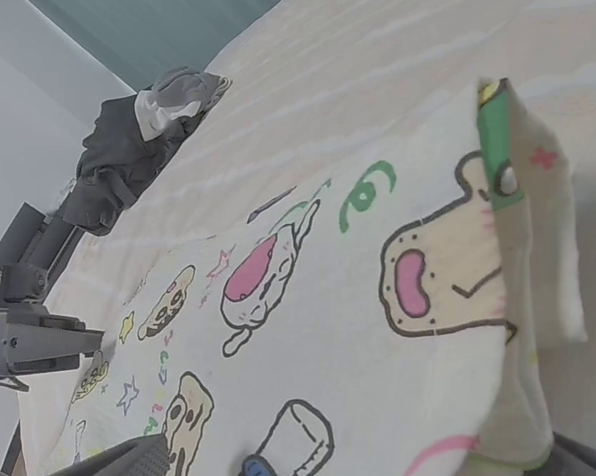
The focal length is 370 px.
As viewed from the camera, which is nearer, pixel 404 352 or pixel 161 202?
pixel 404 352

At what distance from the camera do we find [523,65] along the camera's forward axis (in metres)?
0.158

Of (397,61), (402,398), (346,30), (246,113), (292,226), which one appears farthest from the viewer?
(246,113)

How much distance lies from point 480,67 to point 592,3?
0.249ft

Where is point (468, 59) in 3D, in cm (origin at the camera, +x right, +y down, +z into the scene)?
(10.1, -10.9, 19.6)

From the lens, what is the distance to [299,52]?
0.498 meters

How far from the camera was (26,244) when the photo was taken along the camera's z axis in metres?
2.129

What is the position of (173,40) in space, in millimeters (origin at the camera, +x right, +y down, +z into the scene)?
(-759, -1177, 2024)

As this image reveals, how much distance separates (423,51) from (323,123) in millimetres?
92

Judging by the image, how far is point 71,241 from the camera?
2.263 metres

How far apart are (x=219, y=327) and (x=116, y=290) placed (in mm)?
374

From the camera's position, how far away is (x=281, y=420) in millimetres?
92

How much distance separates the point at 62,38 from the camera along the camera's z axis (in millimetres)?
2244

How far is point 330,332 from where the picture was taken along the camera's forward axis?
8.7 cm

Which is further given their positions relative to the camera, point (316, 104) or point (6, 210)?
point (6, 210)

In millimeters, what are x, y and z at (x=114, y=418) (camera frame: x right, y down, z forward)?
(-103, 98, 180)

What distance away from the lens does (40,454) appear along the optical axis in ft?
1.181

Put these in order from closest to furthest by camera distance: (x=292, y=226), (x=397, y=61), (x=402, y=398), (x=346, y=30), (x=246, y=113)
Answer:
(x=402, y=398)
(x=292, y=226)
(x=397, y=61)
(x=346, y=30)
(x=246, y=113)

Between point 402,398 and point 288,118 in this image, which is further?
point 288,118

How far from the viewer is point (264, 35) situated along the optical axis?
0.889 metres

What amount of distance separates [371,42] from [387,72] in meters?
0.086

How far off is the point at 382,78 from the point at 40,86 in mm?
2875

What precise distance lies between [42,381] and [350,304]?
660 mm
